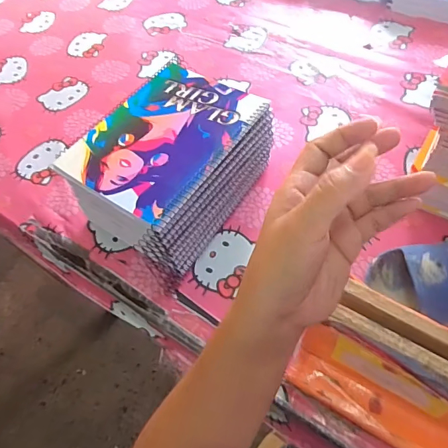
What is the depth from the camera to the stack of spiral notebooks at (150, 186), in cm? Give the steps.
Edges: (230, 84), (114, 240)
Actual span across the view ≈ 22.8 cm
Apparent span = sqrt((230 - 114)^2 + (240 - 84)^2) = 194 px
Focal length ≈ 410 px
Depth = focal length * actual span / apparent span = 410 * 22.8 / 194 = 48.2 cm
